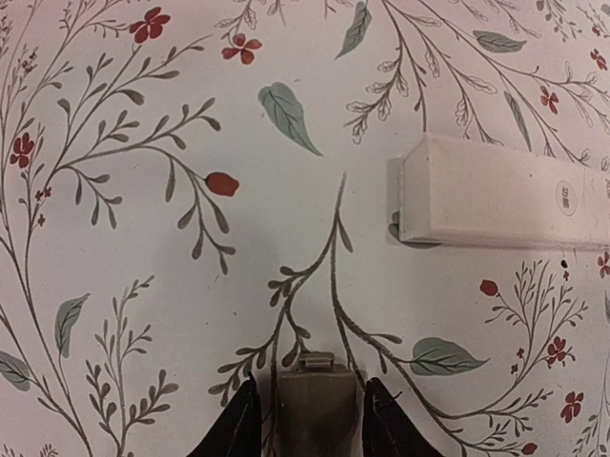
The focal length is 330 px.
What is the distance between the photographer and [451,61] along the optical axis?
11.4 centimetres

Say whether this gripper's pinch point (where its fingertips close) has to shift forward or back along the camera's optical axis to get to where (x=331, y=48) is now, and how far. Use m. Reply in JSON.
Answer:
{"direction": "forward", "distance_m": 0.018}

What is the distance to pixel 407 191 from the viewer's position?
99 millimetres

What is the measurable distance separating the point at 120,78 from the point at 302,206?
8.9 cm

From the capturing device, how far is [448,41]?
116 mm

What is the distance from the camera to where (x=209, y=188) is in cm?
10.2

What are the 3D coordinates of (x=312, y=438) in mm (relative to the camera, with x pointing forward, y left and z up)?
(87, -2, -67)

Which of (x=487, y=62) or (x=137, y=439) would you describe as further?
(x=487, y=62)

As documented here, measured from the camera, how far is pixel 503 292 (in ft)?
0.341

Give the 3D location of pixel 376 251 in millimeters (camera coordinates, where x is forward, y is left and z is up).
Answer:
(103, -22, -8)

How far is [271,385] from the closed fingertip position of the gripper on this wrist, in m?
0.013

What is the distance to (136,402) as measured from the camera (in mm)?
92

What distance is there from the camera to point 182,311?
3.83 inches

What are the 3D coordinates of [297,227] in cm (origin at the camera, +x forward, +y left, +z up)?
(10.3, 0.3, 0.0)

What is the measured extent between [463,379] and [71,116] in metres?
0.182

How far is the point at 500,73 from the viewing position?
11.6cm

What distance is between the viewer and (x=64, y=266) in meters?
0.096

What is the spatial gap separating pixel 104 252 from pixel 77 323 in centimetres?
2.9

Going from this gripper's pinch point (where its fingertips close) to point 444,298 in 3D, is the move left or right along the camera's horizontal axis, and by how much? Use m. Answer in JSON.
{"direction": "right", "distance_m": 0.046}

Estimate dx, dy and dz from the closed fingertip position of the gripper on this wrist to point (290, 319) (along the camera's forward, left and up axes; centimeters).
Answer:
(0.6, 0.6, 2.3)

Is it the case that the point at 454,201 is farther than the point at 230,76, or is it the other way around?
the point at 230,76

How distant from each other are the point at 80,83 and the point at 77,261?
74 millimetres

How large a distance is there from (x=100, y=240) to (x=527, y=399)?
6.93 inches

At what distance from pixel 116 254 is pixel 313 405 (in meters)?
0.080
